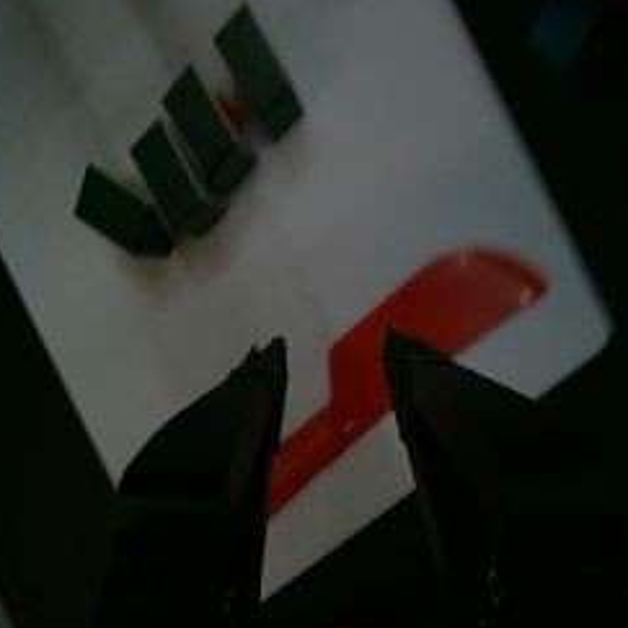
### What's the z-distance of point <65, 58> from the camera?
approximately 228 millimetres

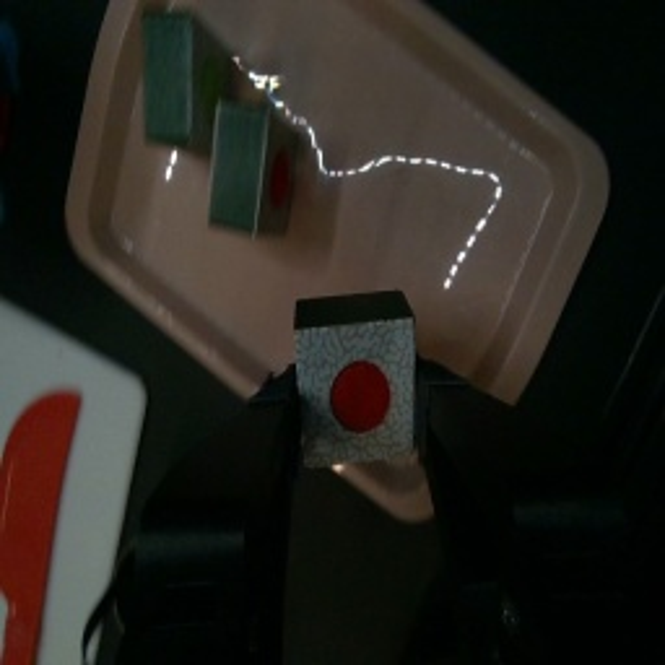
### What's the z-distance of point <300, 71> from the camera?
approximately 176 millimetres

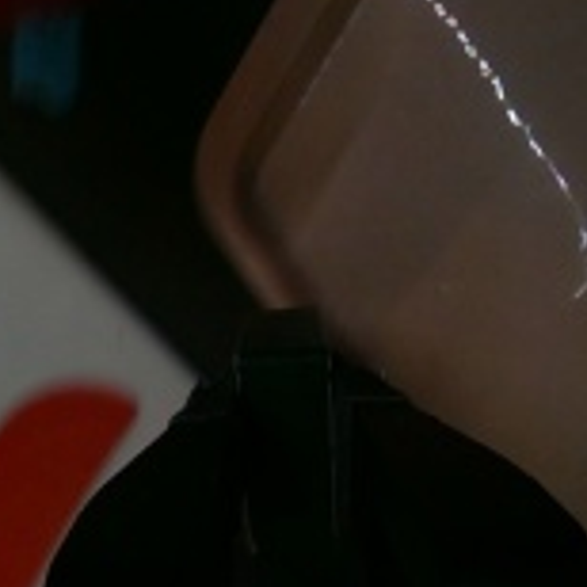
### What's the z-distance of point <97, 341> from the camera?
approximately 218 millimetres

